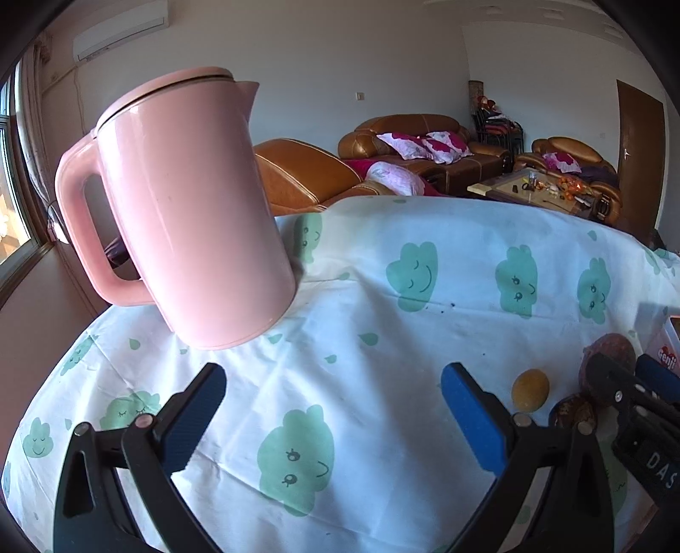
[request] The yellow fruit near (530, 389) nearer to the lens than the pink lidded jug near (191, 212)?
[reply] Yes.
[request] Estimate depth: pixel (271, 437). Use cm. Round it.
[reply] Its depth is about 13 cm.
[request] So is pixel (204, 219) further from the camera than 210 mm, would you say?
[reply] No.
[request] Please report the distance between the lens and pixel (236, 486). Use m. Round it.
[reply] The depth is 0.11 m.
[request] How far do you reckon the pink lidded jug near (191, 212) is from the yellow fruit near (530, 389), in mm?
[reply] That's roughly 241 mm.
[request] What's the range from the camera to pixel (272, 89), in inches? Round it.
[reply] About 66 in.
